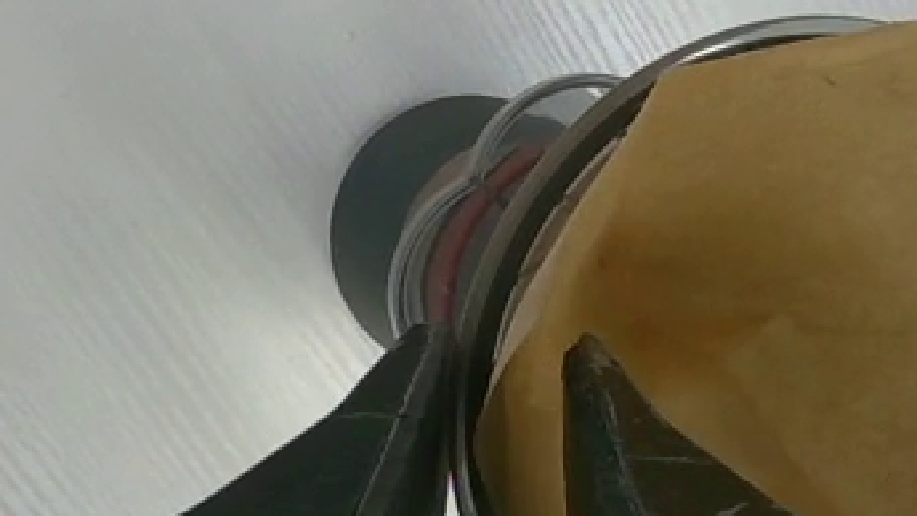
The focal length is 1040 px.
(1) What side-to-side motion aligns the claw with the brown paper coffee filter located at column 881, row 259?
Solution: Close to 6.2cm to the right.
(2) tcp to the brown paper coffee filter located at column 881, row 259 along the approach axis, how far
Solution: Roughly 2.4cm ahead of the tips.
